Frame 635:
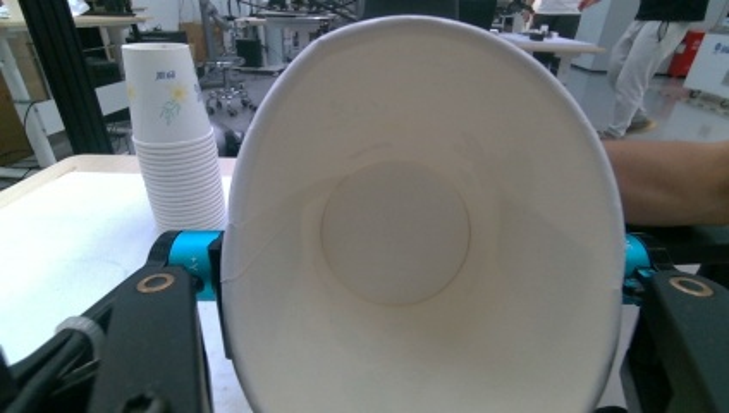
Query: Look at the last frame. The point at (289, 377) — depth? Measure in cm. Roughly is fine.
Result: ~8 centimetres
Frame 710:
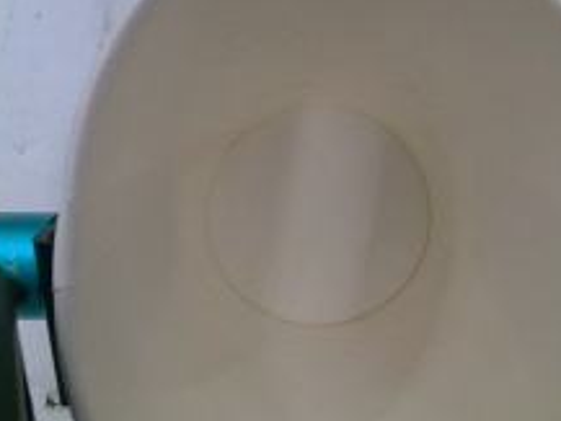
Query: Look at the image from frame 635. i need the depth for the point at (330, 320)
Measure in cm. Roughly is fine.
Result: ~10 centimetres
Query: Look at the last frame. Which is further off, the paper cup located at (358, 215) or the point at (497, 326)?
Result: the paper cup located at (358, 215)
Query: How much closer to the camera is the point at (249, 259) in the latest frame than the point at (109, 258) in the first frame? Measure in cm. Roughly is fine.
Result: 24 centimetres
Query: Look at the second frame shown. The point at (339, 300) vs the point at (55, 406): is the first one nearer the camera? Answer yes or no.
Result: yes
